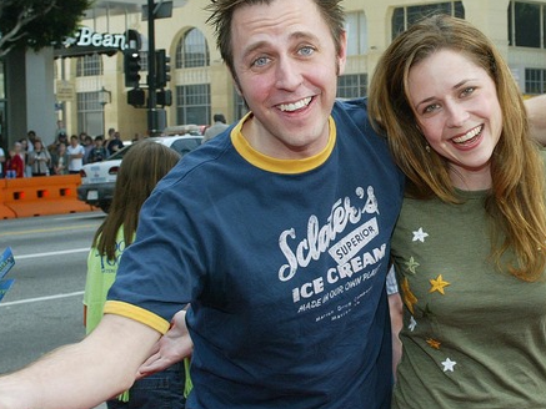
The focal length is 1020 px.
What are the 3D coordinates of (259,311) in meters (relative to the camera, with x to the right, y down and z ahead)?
(-0.03, 0.25, 2.36)

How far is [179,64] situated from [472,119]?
61608 millimetres

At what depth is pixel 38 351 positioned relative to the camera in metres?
8.81

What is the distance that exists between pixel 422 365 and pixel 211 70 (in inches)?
2324

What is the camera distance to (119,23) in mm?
63954

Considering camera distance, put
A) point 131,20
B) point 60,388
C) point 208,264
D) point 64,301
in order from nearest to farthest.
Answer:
point 60,388
point 208,264
point 64,301
point 131,20

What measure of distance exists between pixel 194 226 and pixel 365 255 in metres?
0.45

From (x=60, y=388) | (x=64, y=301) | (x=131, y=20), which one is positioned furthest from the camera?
(x=131, y=20)

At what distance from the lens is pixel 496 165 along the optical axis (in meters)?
2.58

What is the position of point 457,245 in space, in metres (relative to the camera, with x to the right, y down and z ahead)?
(0.46, 0.10, 2.53)

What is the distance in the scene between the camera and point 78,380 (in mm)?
2016

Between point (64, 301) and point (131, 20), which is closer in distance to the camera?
point (64, 301)

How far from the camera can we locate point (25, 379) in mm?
1920

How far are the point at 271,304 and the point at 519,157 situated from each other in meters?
0.75

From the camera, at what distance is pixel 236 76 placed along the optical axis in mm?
2590

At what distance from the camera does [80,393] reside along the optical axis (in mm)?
2010

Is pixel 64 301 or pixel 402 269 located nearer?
pixel 402 269

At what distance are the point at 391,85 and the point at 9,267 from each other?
251 cm

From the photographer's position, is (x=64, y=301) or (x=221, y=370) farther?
(x=64, y=301)

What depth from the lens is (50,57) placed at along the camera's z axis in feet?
109

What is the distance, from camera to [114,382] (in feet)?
6.86

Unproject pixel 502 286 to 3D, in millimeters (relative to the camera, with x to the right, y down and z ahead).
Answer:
(563, 200, 2475)

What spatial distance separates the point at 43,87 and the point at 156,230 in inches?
1242
